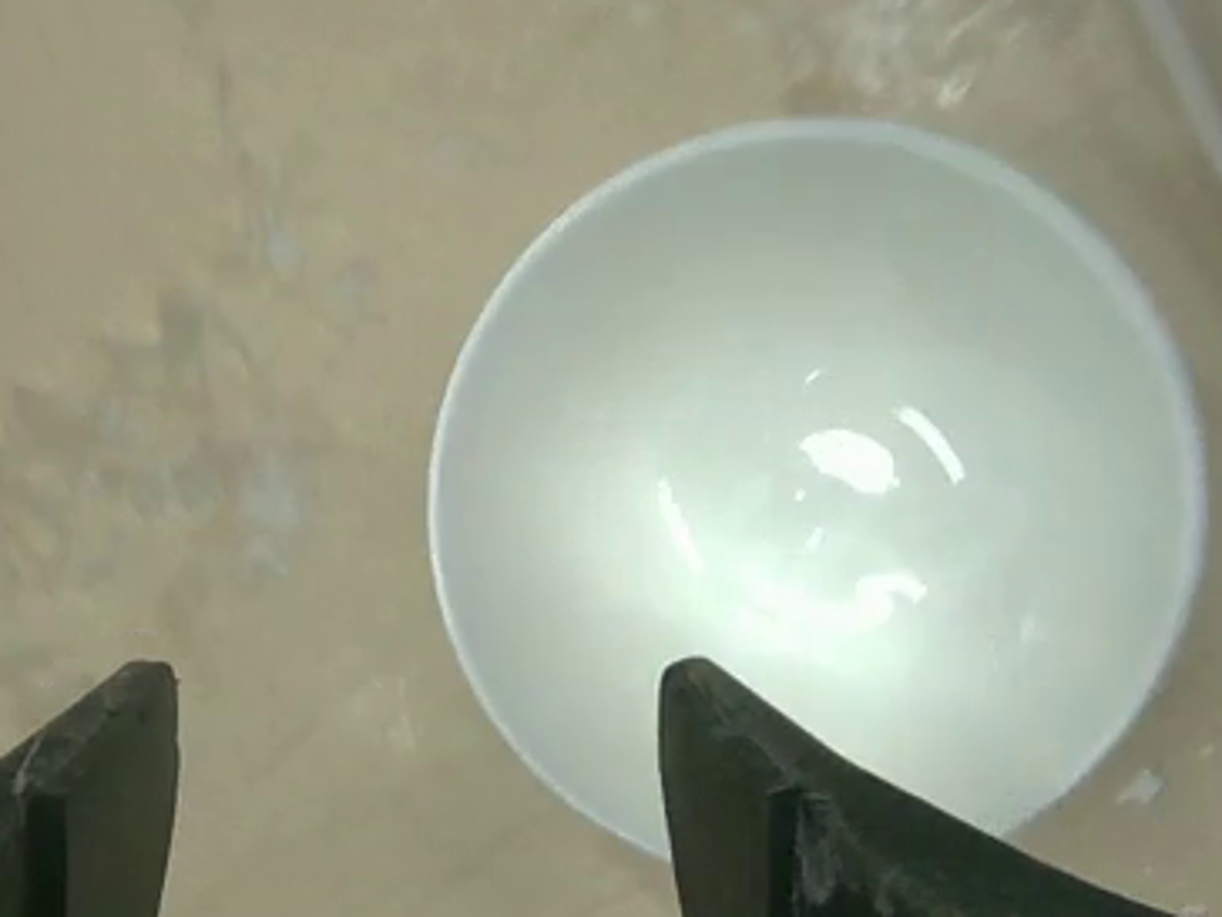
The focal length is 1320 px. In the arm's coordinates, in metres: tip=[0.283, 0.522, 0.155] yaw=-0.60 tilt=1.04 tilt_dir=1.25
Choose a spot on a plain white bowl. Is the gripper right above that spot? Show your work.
Plain white bowl: at (824, 478)
Going straight down, the gripper lands at: (706, 671)
Offset right in the image: about 0.029 m
Offset up in the image: about 0.036 m
Image right, in the arm's axes = (cos(yaw), sin(yaw)) = (cos(-0.60), sin(-0.60)) = (0.825, -0.565)
Image up, in the arm's axes = (-sin(yaw), cos(yaw)) = (0.565, 0.825)
Move = offset right * image right + offset up * image up = 0.029 * (0.825, -0.565) + 0.036 * (0.565, 0.825) = (0.044, 0.013) m
Target = tip + move = (0.283, 0.522) + (0.044, 0.013) = (0.327, 0.535) m
Length of the move = sqrt(0.044^2 + 0.013^2) = 0.046 m
Lined up (within 0.02 m)? 0.046 >= 0.02, so no
